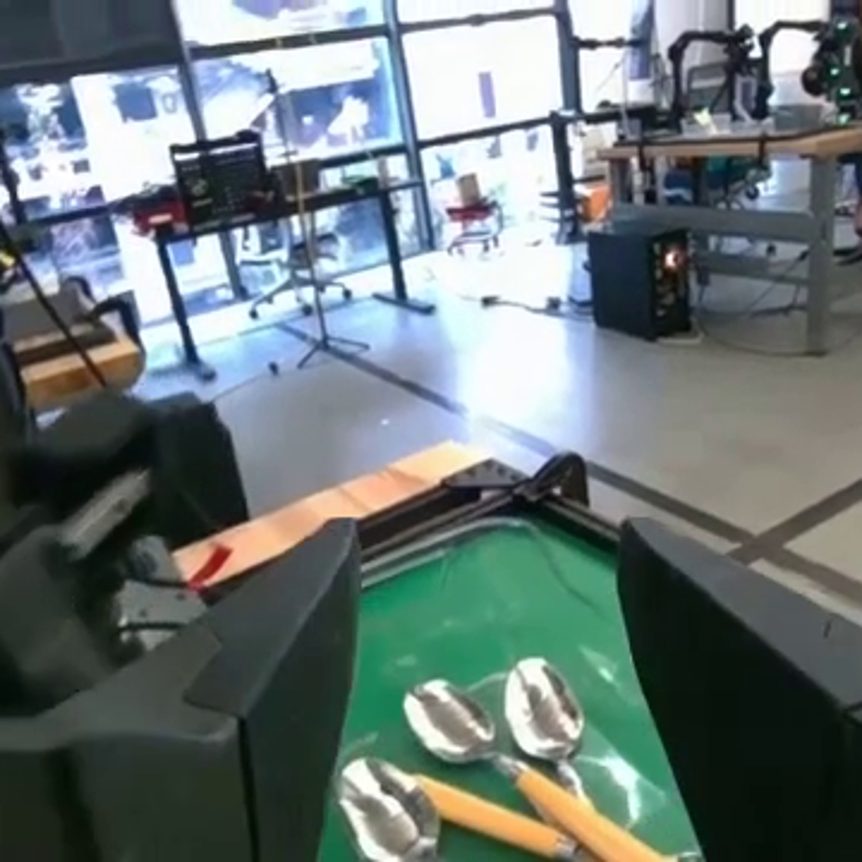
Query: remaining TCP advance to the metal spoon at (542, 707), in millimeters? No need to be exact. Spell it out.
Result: two hundred seventy millimetres
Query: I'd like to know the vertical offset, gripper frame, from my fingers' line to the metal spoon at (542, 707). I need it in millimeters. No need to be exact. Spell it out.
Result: down by two hundred fifty-five millimetres
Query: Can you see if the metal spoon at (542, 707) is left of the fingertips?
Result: no
